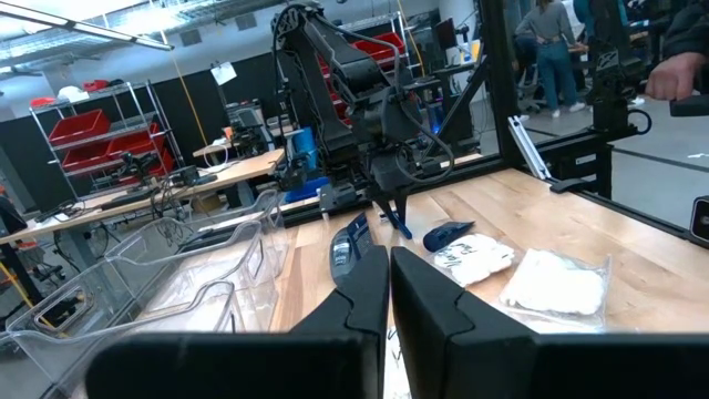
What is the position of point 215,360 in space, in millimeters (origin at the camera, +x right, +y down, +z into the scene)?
(-14, 16, 35)

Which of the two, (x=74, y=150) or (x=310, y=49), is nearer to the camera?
(x=310, y=49)

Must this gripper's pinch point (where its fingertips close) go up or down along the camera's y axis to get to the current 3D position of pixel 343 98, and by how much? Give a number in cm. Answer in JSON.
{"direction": "up", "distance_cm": 18.3}

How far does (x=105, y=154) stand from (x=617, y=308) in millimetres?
4461

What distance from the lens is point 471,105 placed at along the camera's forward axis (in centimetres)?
78.6

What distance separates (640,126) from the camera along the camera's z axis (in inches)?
31.51

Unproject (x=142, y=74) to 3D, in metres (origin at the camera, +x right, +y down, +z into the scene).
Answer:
(-2.480, -1.477, 4.093)

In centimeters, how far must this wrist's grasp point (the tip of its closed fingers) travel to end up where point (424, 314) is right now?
4.0

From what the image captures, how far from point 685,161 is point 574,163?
2.365 metres

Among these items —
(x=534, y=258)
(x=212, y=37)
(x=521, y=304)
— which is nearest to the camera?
(x=521, y=304)

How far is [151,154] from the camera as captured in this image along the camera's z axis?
2655mm

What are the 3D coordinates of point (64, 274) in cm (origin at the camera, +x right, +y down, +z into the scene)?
(-285.7, 69.5, 346.0)

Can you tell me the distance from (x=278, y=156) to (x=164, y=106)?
2.457m

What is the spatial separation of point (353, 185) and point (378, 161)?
20.7cm

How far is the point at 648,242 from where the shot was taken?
406mm

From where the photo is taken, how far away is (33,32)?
3767 millimetres

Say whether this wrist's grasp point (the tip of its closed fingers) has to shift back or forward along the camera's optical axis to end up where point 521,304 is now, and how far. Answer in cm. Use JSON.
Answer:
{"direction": "forward", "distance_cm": 24.2}

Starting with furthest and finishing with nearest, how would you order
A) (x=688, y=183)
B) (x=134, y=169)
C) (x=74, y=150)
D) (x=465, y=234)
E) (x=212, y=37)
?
(x=212, y=37)
(x=74, y=150)
(x=134, y=169)
(x=688, y=183)
(x=465, y=234)

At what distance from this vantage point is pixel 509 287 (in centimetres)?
37.6

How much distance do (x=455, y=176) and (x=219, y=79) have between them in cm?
389.5

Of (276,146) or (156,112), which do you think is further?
(156,112)

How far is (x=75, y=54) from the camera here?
3.916 m

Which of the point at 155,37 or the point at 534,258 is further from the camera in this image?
the point at 155,37

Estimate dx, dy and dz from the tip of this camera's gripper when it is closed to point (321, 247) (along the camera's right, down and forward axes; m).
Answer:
(-0.073, 0.059, 0.519)

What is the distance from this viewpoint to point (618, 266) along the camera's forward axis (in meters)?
0.380

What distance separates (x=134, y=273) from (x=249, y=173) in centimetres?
143.6

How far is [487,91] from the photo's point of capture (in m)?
0.758
